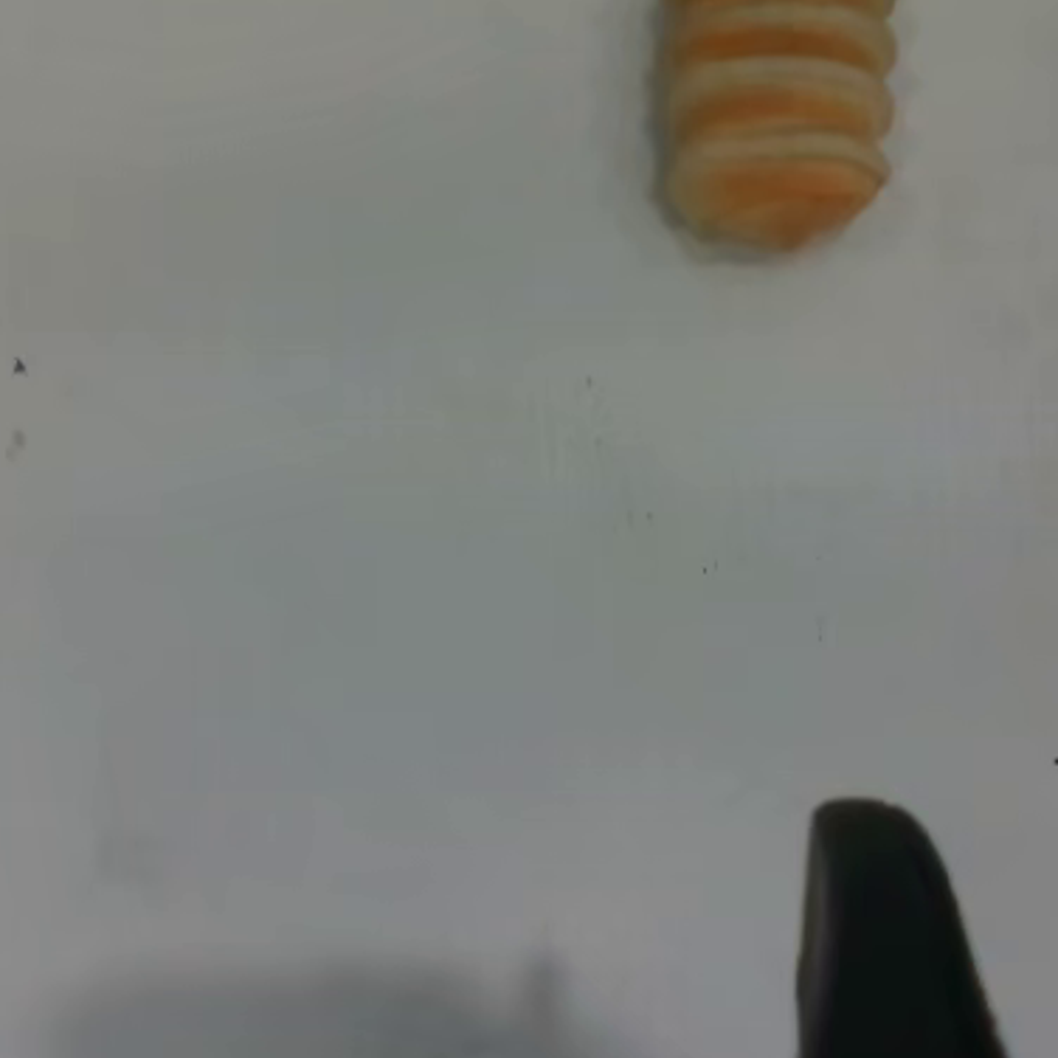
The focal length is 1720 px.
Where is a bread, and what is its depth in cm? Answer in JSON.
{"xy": [780, 35], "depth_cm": 46.5}
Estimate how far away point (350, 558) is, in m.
0.461
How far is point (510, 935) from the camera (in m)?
0.441
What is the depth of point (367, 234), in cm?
48.3
